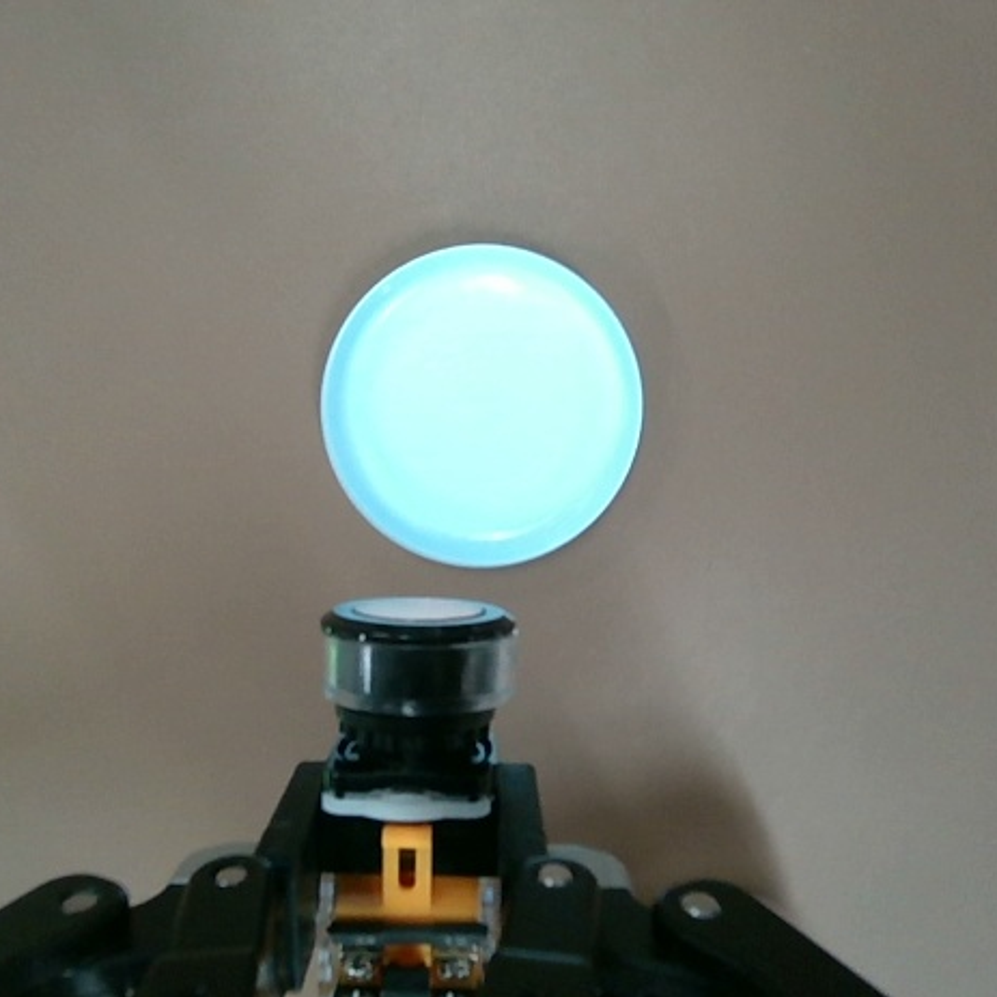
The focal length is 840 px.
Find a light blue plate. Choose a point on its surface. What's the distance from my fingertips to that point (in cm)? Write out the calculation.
Where the fingertips would meet: at (413, 841), depth ≈ 16.4 cm
Light blue plate: at (481, 397), depth ≈ 49.7 cm
Forward = object depth − fingertip depth = 49.7 − 16.4 = 33.3 cm
Right of the fingertips ≈ 2.0 cm
Down from the fingertips ≈ -13.9 cm
Straight-line distance = √(forward² + right² + down²) = √(33.3² + 2.0² + (-13.9)²) = 36.1 cm
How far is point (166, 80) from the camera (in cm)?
46.8
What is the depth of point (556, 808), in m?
0.562
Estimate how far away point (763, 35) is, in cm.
45.2
